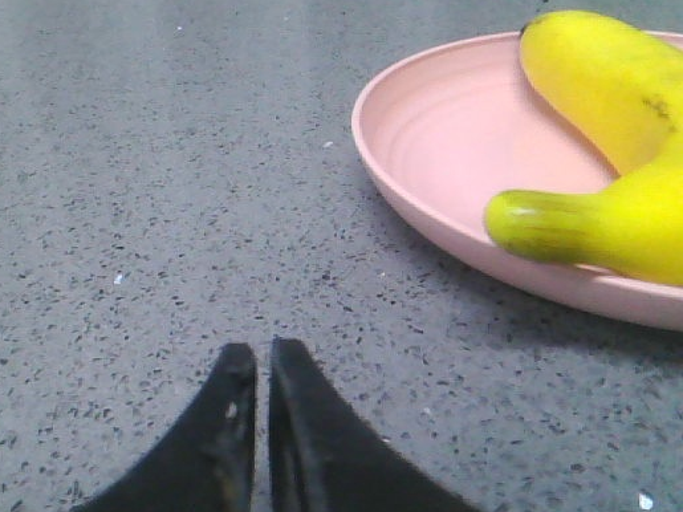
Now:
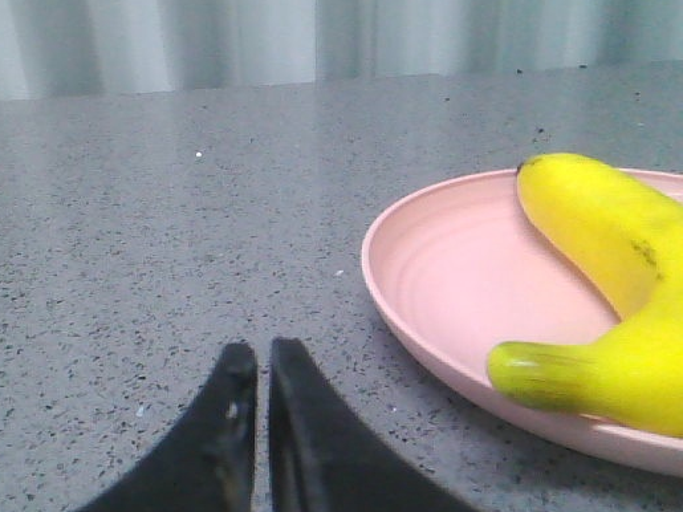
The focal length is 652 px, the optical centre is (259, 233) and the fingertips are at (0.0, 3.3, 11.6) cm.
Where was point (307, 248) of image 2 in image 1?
[294, 121]
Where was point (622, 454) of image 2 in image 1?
[619, 308]
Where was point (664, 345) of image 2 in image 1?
[675, 193]
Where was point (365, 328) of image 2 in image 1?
[354, 197]
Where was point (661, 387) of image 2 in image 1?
[667, 234]
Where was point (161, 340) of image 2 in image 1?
[139, 211]
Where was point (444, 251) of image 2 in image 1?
[440, 118]
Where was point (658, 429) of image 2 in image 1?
[659, 278]
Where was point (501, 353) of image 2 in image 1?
[502, 202]
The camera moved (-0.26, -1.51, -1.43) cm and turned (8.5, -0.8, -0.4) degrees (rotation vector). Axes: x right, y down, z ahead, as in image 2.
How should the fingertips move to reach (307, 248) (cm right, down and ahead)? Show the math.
Match in image 1: (294, 121)
Lens distortion: small
Corrected for the turn = (294, 121) rotated by (-8.5, 0.8, 0.4) degrees = (303, 219)
Disparity in y = 219 − 248 = -29 px
Pixels from centre = 219 − 233 = -14 px
Depth = (focal length × move down − pixels from centre × move ahead) / disparity = (652 × (-1.51) − (-14) × (-1.43)) / (-29) = (-984.52 − 20.02) / (-29) = -1004.54 / (-29) = 34.6 cm
Right of the camera = (x − centre x) × depth / focal length = (307 − 259) × 34.6 / 652 = 2.5 cm
Down from the camera = (y − centre y) × depth / focal length = (248 − 233) × 34.6 / 652 = 0.8 cm
From the fingertips = (right, down, depth) − fingertips = (2.5, 0.8, 34.6) − (0.0, 3.3, 11.6) = (2.5, -2.5, 23.0) cm
Between the fingers? no
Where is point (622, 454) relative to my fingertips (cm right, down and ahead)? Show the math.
Match in image 1: (619, 308)
Lens distortion: small
Corrected for the turn = (619, 308) rotated by (-8.5, 0.8, 0.4) degrees = (641, 412)
Disparity in y = 412 − 454 = -42 px
Pixels from centre = 412 − 233 = 179 px
Depth = (focal length × move down − pixels from centre × move ahead) / disparity = (652 × (-1.51) − 179 × (-1.43)) / (-42) = (-984.52 − (-255.97)) / (-42) = -728.55 / (-42) = 17.3 cm
Right of the camera = (x − centre x) × depth / focal length = (622 − 259) × 17.3 / 652 = 9.6 cm
Down from the camera = (y − centre y) × depth / focal length = (454 − 233) × 17.3 / 652 = 5.9 cm
From the fingertips = (right, down, depth) − fingertips = (9.6, 5.9, 17.3) − (0.0, 3.3, 11.6) = (9.6, 2.6, 5.7) cm
Between the fingers? no
